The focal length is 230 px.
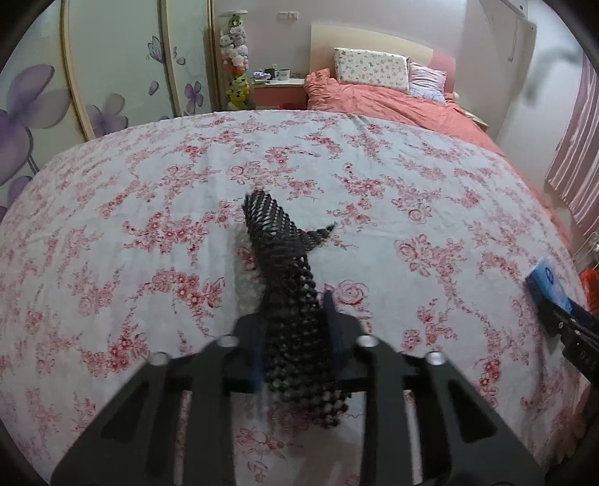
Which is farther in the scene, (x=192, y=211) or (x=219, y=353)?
(x=192, y=211)

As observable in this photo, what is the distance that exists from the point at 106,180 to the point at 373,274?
0.33 metres

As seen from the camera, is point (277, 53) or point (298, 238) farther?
point (277, 53)

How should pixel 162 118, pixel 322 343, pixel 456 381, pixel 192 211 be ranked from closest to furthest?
pixel 456 381 → pixel 322 343 → pixel 192 211 → pixel 162 118

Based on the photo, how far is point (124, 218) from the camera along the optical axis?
0.558ft

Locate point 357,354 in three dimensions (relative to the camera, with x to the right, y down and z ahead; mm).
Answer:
(21, 39, 74)

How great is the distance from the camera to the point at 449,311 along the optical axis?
0.13 m

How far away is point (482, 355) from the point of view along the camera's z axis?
0.10 metres

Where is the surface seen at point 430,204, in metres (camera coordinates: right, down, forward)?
(0.127, -0.038, 0.194)

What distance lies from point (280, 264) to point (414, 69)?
7.647ft

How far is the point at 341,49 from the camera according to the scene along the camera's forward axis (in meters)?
1.37

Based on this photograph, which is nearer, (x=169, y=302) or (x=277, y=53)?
(x=169, y=302)

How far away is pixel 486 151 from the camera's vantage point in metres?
0.33

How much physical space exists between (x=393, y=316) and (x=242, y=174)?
178 millimetres

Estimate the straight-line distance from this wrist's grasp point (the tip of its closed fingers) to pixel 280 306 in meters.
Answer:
0.02

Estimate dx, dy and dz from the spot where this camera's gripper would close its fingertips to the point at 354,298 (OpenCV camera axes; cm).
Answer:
(3.4, -0.2, 0.3)

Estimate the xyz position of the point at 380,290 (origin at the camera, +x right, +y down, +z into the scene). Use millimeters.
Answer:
(51, 29, 137)

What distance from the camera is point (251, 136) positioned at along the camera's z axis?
0.27 m

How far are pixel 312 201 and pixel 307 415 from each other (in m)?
0.15

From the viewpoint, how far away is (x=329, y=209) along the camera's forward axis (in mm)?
181

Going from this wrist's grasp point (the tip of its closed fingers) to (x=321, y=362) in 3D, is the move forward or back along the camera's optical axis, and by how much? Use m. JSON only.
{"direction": "back", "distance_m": 0.035}

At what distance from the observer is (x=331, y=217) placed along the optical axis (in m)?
0.18

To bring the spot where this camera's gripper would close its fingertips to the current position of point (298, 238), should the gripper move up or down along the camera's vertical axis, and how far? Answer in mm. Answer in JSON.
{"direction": "up", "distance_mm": 38}

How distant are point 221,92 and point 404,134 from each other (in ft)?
6.86

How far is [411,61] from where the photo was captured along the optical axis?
141.4cm

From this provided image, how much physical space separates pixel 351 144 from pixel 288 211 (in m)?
0.14

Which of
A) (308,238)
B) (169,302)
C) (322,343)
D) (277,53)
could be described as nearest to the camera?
(322,343)
